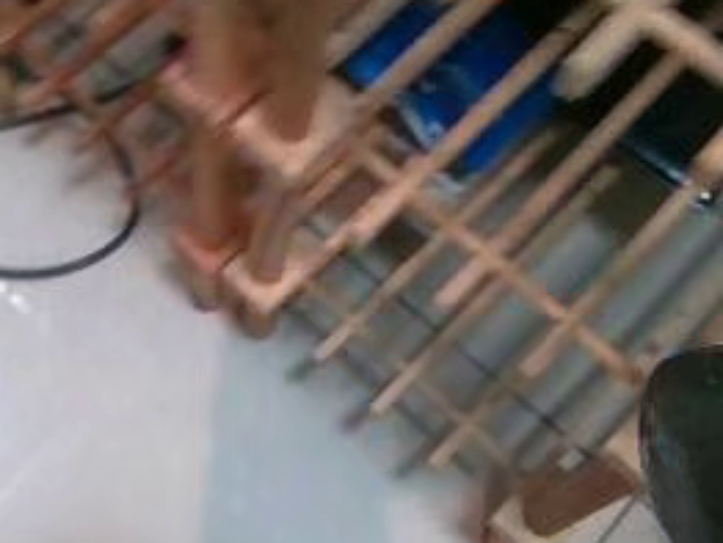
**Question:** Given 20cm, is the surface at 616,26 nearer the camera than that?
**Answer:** no

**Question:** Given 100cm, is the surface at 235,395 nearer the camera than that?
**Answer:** yes

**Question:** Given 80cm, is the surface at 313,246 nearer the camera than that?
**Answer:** yes

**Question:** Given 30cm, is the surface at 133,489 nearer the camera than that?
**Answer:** no

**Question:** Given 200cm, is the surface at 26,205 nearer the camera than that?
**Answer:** yes

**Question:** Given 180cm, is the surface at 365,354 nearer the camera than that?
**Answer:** yes

